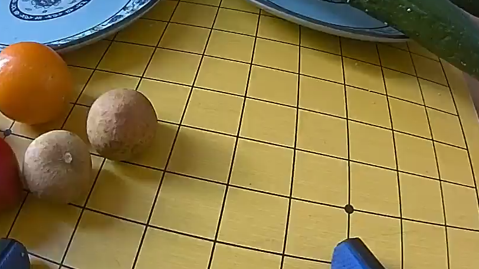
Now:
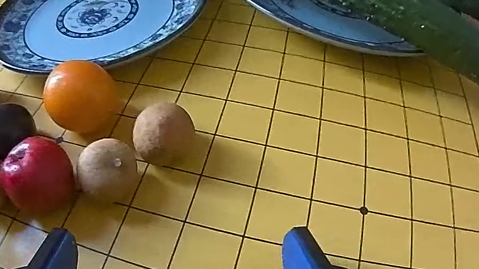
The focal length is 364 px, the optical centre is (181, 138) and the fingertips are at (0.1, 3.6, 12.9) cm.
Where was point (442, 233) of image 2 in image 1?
[433, 232]
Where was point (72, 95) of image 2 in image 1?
[20, 81]
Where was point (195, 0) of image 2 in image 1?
out of view
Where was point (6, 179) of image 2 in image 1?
out of view
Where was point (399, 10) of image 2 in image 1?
out of view
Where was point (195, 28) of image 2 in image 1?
[158, 9]
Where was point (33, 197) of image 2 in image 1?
out of view
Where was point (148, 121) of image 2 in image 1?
[104, 110]
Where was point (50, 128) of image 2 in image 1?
out of view
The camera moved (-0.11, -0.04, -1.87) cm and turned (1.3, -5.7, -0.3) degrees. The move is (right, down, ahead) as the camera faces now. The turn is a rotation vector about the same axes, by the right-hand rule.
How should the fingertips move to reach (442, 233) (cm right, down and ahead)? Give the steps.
Match in image 1: (433, 232)
Lens distortion: too large to triangulate
Depth ≈ 12.5 cm
Right of the camera ≈ 11.5 cm
Down from the camera ≈ 4.2 cm
Offset = (right, down, depth) - fingertips = (11.5, 4.2, 12.5) - (0.1, 3.6, 12.9) = (11.4, 0.6, -0.4) cm
Between the fingers? no
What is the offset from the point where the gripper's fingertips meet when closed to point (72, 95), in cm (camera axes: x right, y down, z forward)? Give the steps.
Match in image 1: (20, 81)
Lens distortion: too large to triangulate
Depth ≈ 15.1 cm
Right of the camera ≈ -4.7 cm
Down from the camera ≈ -1.8 cm
Offset = (right, down, depth) - fingertips = (-4.7, -1.8, 15.1) - (0.1, 3.6, 12.9) = (-4.8, -5.4, 2.2) cm
Between the fingers? no
